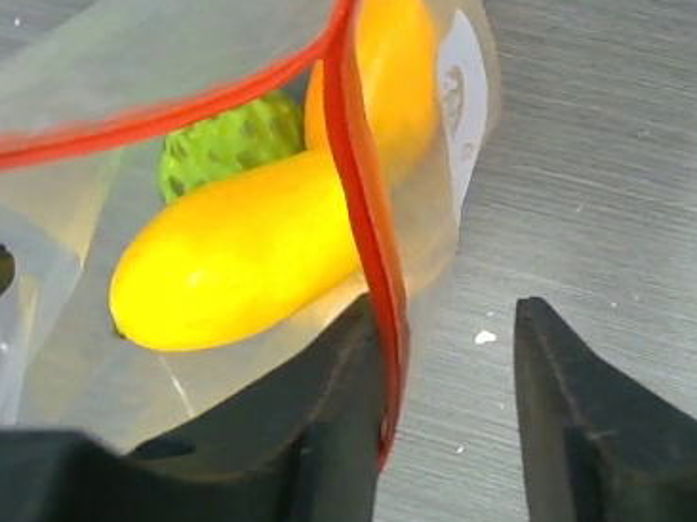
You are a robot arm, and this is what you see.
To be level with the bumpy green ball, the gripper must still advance 151mm.
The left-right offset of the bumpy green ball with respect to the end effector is 83mm to the left.
